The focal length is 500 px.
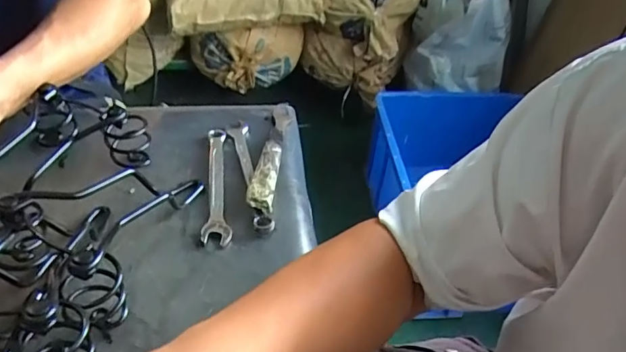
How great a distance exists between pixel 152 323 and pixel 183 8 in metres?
1.149

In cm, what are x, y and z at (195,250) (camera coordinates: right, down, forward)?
(-10.5, 6.6, 44.4)

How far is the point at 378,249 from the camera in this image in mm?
376

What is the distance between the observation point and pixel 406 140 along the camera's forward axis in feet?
4.764

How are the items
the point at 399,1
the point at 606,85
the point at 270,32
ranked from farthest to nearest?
the point at 270,32
the point at 399,1
the point at 606,85

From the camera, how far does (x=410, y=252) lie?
1.239ft

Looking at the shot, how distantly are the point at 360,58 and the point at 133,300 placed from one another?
4.210 ft

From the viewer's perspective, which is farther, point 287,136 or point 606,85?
point 287,136

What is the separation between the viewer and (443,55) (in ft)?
4.882

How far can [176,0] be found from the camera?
1395mm

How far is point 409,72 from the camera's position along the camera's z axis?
5.766 ft

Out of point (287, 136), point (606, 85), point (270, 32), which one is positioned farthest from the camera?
point (270, 32)

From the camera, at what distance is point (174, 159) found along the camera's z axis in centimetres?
53.1

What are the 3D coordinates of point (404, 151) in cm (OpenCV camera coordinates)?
(27.2, -7.1, 147.8)

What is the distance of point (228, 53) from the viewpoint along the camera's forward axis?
1.590 metres

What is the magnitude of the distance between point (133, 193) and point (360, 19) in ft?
3.712

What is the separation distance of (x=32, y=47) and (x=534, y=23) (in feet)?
4.470

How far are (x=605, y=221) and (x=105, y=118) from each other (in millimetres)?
416

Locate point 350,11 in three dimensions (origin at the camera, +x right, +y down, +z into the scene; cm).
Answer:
(11.1, -48.7, 147.5)

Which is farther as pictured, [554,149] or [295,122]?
[295,122]

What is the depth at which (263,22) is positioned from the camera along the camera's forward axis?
1.567 metres

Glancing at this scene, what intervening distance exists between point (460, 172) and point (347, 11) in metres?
1.198

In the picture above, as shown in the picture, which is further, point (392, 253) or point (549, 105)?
point (392, 253)
